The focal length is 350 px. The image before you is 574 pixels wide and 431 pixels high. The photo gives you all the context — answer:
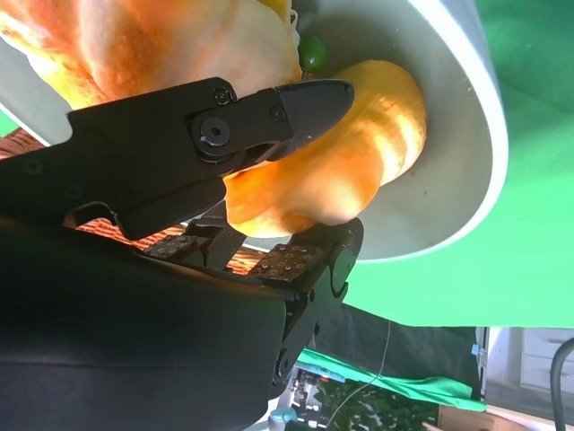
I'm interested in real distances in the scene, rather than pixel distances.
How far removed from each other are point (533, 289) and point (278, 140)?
1.254 feet

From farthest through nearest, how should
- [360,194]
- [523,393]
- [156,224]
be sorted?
[523,393] > [360,194] > [156,224]

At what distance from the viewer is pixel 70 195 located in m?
0.065

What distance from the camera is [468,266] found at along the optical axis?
1.193 feet

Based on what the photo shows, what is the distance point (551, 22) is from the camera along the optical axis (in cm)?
14.2

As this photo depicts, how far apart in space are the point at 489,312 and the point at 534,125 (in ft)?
1.166

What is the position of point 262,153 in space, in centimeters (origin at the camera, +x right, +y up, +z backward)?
(-0.8, 1.6, -9.2)

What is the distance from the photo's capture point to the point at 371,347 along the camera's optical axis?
102.3cm

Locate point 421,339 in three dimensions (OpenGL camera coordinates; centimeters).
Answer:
(40.4, -38.7, -107.4)

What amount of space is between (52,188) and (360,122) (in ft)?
0.331

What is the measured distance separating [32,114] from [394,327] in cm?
107.4

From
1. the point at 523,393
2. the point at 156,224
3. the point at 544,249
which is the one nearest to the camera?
the point at 156,224

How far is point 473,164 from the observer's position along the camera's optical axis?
0.128m

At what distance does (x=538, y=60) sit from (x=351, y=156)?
109 mm

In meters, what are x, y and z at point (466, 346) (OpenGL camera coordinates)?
(0.564, -0.423, -1.113)

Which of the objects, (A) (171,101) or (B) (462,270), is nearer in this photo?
(A) (171,101)

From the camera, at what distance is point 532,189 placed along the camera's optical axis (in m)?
0.232

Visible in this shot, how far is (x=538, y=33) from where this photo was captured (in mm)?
147

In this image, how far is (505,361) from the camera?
1901mm

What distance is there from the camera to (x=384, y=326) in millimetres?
1054

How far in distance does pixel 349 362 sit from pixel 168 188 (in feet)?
3.378

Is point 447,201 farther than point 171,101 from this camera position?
Yes

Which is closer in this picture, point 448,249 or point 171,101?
point 171,101
